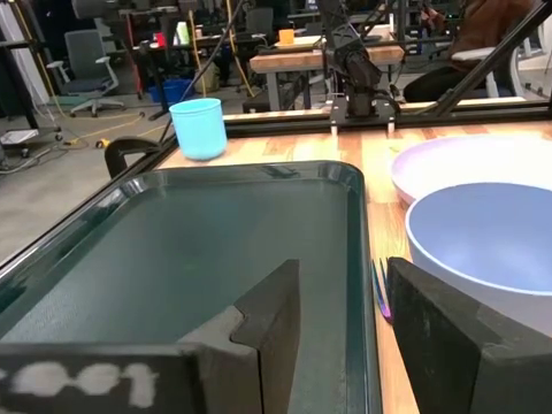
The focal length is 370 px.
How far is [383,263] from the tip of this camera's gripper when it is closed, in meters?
0.252

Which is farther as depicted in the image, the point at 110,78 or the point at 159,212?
the point at 110,78

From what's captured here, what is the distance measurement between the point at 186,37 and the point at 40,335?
13.080 ft

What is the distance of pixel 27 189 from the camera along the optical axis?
2.667 m

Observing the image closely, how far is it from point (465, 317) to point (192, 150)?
63.6cm

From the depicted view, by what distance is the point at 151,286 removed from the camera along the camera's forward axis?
0.369 m

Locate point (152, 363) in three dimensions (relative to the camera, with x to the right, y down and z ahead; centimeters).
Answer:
(-1.2, 1.5, 3.7)

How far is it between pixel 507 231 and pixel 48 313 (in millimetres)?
415

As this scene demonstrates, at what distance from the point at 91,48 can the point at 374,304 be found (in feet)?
15.160

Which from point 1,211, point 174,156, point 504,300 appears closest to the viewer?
point 504,300

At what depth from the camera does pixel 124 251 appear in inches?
17.13

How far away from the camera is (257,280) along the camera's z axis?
357 millimetres

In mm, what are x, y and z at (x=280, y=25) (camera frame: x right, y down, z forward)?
(51, -1921, 3963)

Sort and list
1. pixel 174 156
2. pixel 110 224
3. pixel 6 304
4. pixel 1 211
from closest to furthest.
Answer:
1. pixel 6 304
2. pixel 110 224
3. pixel 174 156
4. pixel 1 211

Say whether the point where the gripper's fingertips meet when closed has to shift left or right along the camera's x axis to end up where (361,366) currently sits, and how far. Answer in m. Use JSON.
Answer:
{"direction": "right", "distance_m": 0.038}

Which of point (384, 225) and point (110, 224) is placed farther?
point (110, 224)

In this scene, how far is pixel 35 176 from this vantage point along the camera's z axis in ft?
9.473

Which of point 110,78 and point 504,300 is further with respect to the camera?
point 110,78

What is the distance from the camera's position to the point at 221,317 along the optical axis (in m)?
0.071

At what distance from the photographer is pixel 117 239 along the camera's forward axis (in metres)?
0.462

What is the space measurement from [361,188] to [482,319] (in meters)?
0.395

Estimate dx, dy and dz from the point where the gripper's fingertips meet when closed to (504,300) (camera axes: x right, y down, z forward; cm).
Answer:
(10.7, 3.3, 8.8)

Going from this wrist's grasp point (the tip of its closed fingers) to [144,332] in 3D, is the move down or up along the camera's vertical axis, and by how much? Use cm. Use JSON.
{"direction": "down", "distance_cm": 8.3}

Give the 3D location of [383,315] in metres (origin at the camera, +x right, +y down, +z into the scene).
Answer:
(0.086, 0.086, 0.287)

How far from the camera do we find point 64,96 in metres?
4.138

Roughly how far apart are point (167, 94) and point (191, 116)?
154.89 inches

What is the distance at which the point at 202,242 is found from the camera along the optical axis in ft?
1.418
